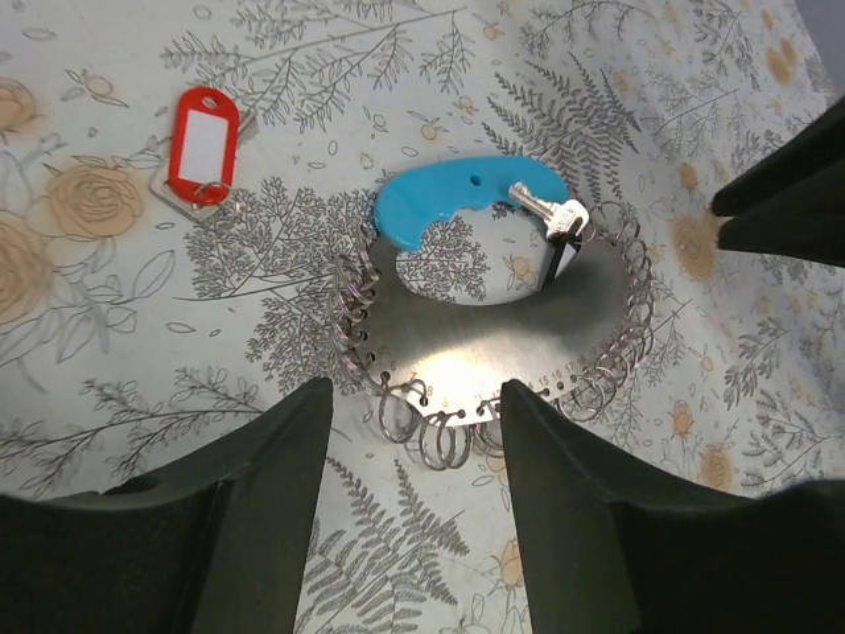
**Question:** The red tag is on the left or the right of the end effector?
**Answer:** Left

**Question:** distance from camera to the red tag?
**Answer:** 0.189 meters

